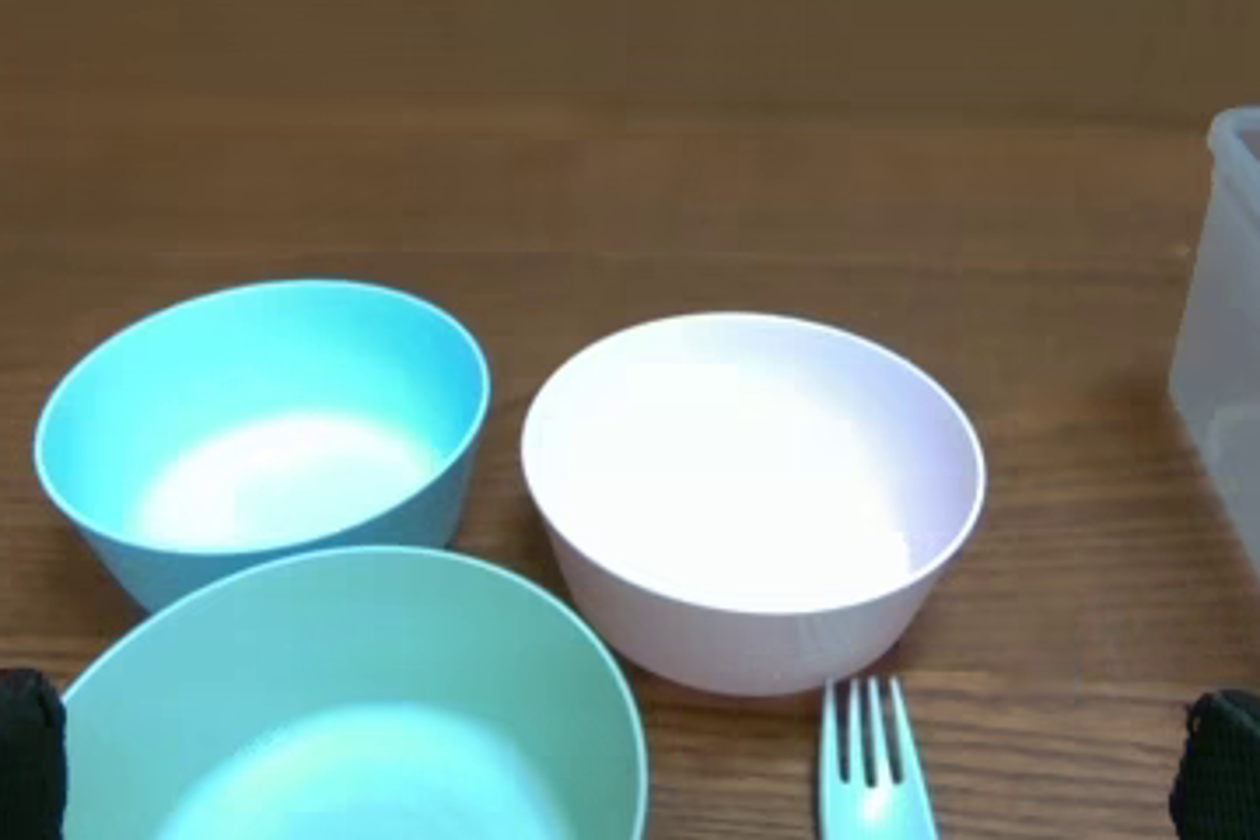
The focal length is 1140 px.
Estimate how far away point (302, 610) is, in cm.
26.1
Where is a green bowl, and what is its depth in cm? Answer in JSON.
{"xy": [358, 761], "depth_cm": 26.3}
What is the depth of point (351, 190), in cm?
51.7
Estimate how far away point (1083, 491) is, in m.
0.353
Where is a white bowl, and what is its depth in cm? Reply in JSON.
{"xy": [754, 460], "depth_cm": 34.4}
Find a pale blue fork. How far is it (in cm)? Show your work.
Location: (880, 827)
Edge pixels: (820, 815), (932, 815)
Size in pixels = 932 − 820 = 112 px
Physical size ≈ 2.4 cm
Distance from the camera = focal length × physical size / size in pixels = 1140 × 2.4 / 112 = 24.4 cm
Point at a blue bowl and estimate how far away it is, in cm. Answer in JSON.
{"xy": [257, 432], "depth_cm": 36.0}
